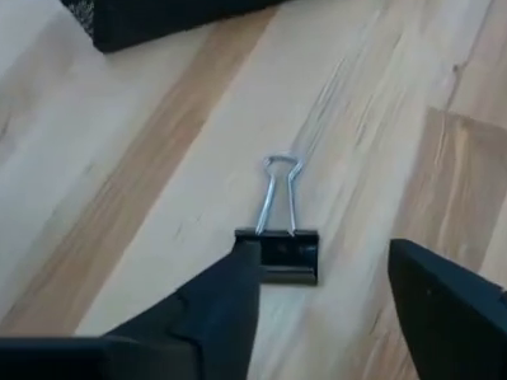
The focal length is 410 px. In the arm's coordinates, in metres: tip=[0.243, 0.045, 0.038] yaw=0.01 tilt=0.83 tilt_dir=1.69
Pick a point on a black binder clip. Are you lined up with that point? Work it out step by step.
Black binder clip: at (287, 251)
Going straight down, the gripper lands at: (334, 300)
Offset right in the image ~ -0.017 m
Offset up in the image ~ 0.018 m
Image right, in the arm's axes = (cos(yaw), sin(yaw)) = (cos(0.01), sin(0.01)) = (1.000, 0.010)
Image up, in the arm's axes = (-sin(yaw), cos(yaw)) = (-0.010, 1.000)
Move = offset right * image right + offset up * image up = -0.017 * (1.000, 0.010) + 0.018 * (-0.010, 1.000) = (-0.017, 0.018) m
Target = tip + move = (0.243, 0.045) + (-0.017, 0.018) = (0.226, 0.063) m
Length of the move = sqrt((-0.017)**2 + 0.018**2) = 0.025 m
Lined up (within 0.02 m)? 0.025 >= 0.02, so no
